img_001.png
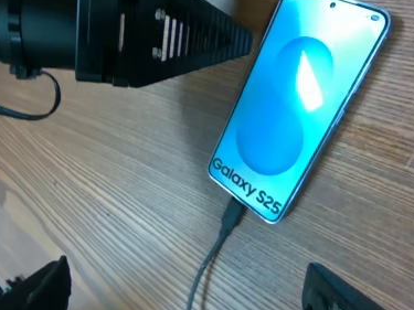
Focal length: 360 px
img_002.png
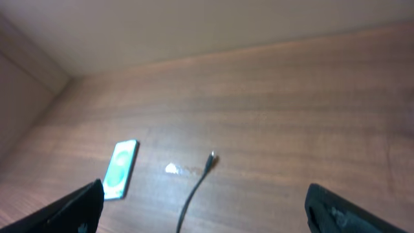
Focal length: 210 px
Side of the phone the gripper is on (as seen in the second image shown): right
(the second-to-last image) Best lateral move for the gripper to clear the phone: left.
